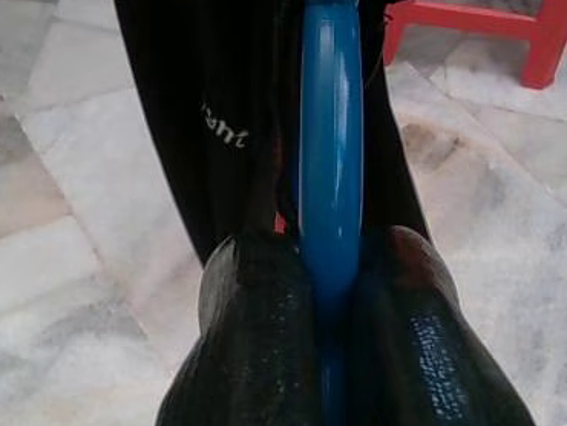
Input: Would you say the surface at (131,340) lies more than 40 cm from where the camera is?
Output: yep
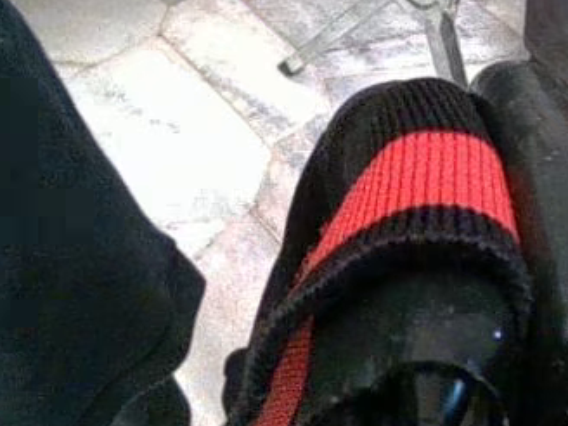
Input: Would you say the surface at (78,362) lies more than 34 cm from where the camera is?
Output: nope
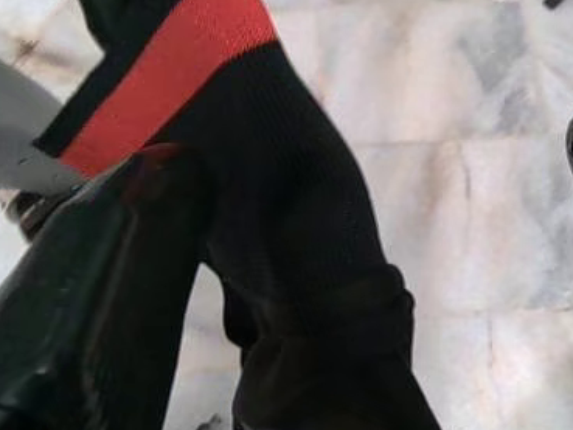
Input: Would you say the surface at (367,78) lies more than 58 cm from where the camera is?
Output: yep
